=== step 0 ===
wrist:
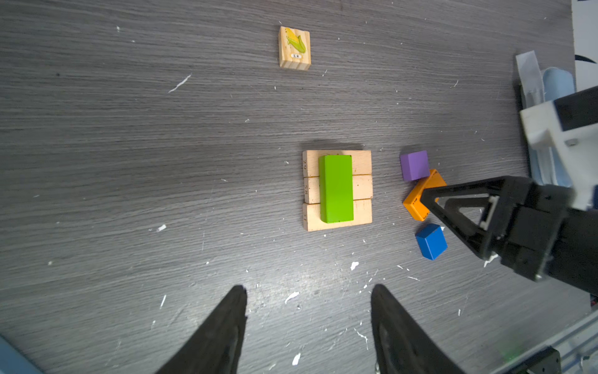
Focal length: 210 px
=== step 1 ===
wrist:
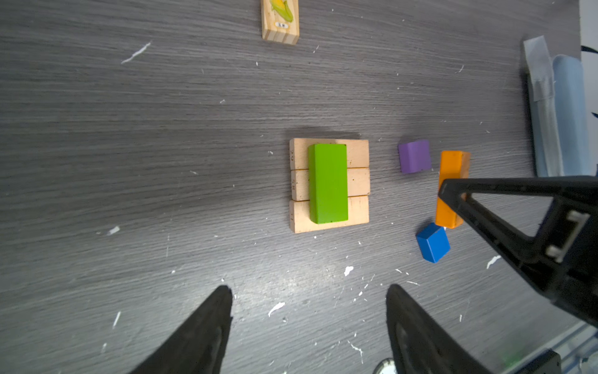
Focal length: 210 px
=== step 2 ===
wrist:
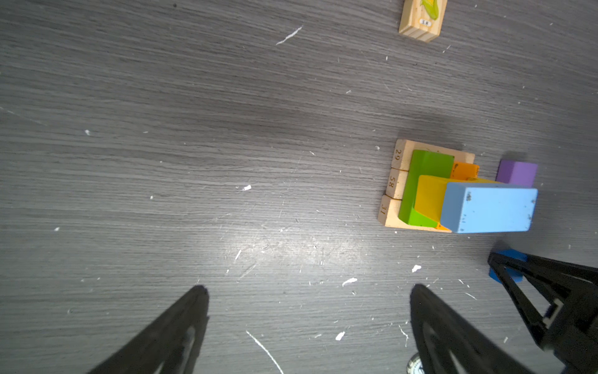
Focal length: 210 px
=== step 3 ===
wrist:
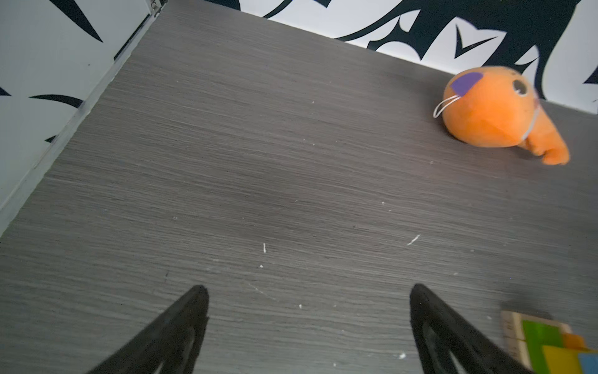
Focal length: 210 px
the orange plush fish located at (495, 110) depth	278 mm
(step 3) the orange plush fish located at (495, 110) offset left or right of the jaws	256 mm to the right
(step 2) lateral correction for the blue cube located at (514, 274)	Right
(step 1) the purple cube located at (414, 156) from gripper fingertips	184 mm
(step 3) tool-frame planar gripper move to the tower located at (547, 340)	248 mm to the right, 146 mm down
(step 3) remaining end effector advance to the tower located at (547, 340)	57 mm
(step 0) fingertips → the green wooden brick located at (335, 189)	116 mm
